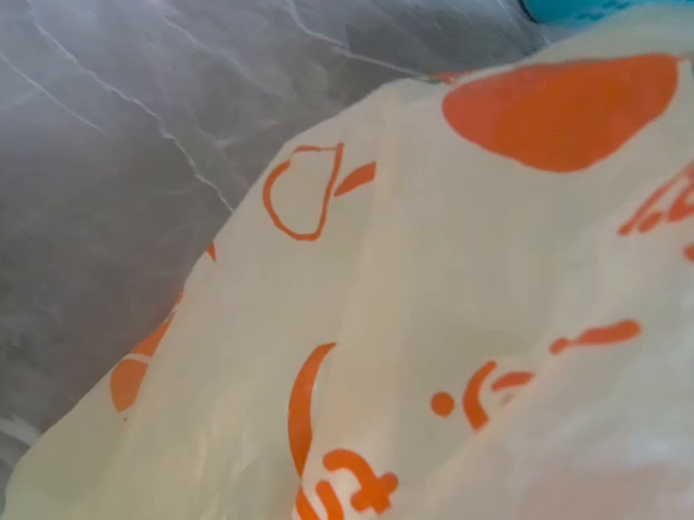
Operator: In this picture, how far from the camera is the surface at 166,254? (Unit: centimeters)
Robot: 18.8
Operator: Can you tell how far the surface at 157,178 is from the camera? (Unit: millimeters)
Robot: 193
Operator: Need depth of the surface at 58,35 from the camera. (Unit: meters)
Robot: 0.185
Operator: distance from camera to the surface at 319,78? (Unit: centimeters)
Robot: 23.8
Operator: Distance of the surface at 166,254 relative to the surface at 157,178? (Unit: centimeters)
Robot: 2.7
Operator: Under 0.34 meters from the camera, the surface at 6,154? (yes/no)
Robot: yes
